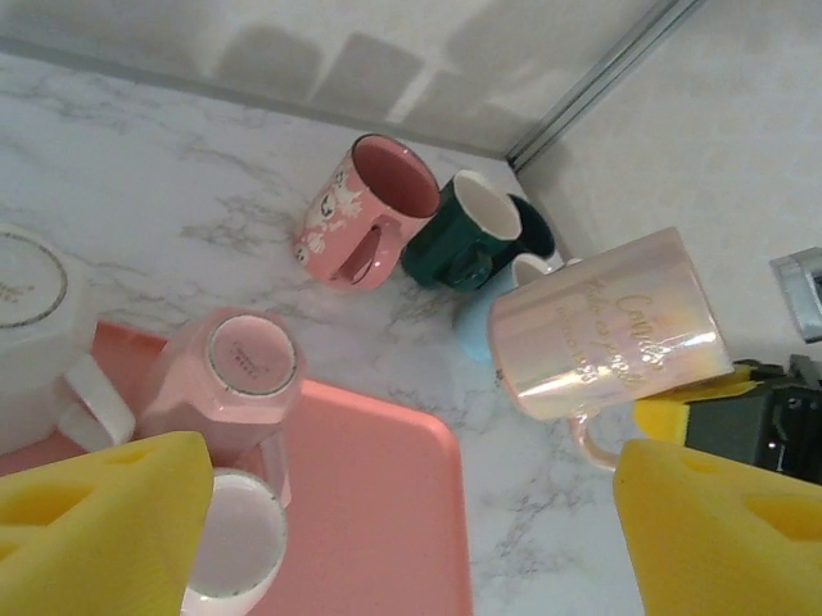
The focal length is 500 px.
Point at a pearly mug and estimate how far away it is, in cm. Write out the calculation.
Location: (604, 327)
Opposite edges: (512, 400), (713, 316)
Size in pixels = sqrt((713 - 512)^2 + (400 - 316)^2) = 218 px
True size ≈ 11.2 cm
Distance from the camera = focal length * true size / size in pixels = 500 * 11.2 / 218 = 25.7 cm
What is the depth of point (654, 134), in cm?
73.3
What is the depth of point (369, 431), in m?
0.405
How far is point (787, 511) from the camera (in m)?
0.070
